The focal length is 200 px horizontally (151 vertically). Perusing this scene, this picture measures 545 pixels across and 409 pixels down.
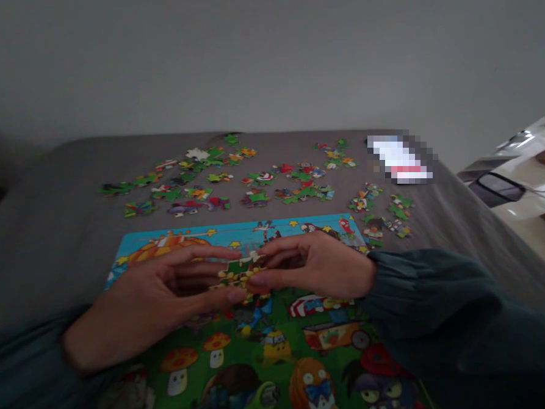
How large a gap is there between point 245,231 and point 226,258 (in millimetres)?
80

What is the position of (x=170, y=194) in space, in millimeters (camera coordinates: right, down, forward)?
(-144, -20, 299)

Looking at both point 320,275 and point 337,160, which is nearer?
point 320,275

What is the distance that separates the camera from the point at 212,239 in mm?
259

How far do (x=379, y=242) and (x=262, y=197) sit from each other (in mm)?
191

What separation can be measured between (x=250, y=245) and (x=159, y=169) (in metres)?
0.22

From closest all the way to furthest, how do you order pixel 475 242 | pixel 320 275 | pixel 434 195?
pixel 320 275, pixel 475 242, pixel 434 195

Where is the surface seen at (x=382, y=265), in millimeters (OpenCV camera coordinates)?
(98, 72, 164)

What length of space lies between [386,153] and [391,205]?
0.16 metres

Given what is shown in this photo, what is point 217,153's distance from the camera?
0.36 metres

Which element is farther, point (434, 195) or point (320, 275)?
point (434, 195)

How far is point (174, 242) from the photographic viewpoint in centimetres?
25.6

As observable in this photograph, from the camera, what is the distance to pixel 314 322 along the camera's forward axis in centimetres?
20.1

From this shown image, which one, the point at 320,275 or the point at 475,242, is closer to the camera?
the point at 320,275

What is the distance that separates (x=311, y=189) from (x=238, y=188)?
4.53 inches

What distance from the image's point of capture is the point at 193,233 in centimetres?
26.4

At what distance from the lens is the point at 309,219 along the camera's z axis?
280 millimetres

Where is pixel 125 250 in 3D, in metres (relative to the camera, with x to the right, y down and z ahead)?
(-0.169, 0.071, 0.251)

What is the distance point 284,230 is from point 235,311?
127 mm

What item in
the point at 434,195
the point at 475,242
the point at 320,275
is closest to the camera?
the point at 320,275

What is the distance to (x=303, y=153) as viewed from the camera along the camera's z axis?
36.5 cm

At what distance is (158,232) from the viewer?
26.5 centimetres

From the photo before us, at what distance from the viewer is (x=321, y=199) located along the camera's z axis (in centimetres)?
30.4
